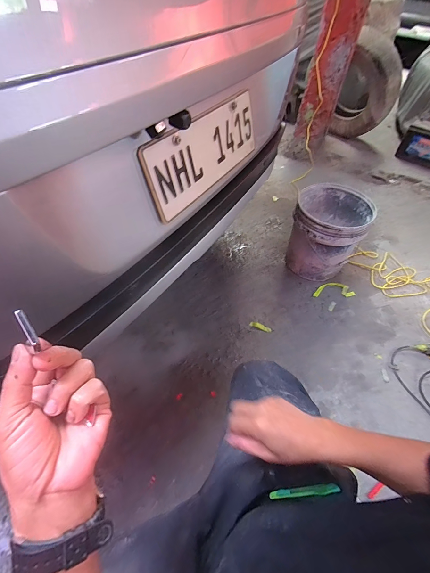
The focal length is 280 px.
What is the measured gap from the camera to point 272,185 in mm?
1692

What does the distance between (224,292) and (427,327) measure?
808mm

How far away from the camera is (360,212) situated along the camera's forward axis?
1.116 m

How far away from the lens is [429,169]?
174.9 centimetres

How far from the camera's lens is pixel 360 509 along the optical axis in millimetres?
290

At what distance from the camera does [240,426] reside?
0.387 metres

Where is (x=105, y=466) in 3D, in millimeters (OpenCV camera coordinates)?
(-303, 499, 766)

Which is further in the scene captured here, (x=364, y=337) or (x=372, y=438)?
(x=364, y=337)

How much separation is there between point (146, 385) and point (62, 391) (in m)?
0.761

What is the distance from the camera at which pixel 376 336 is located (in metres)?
1.047

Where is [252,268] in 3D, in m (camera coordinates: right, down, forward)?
(0.175, -0.081, 1.272)

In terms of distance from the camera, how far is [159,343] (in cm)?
102.9

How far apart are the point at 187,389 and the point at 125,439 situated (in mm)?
233

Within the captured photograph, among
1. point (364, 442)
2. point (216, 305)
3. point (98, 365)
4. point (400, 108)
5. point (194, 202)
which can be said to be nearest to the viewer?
point (364, 442)

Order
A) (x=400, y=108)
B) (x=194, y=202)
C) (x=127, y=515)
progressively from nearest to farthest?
1. (x=194, y=202)
2. (x=127, y=515)
3. (x=400, y=108)

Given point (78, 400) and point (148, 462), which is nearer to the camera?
point (78, 400)

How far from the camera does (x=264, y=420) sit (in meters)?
0.372

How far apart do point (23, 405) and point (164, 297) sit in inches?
34.89

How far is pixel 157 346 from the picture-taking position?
40.39 inches

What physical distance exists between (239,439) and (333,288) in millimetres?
948

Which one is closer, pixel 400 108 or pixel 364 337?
pixel 364 337

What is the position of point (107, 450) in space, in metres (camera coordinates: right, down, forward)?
(-0.310, 0.471, 0.794)

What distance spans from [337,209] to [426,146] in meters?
1.023
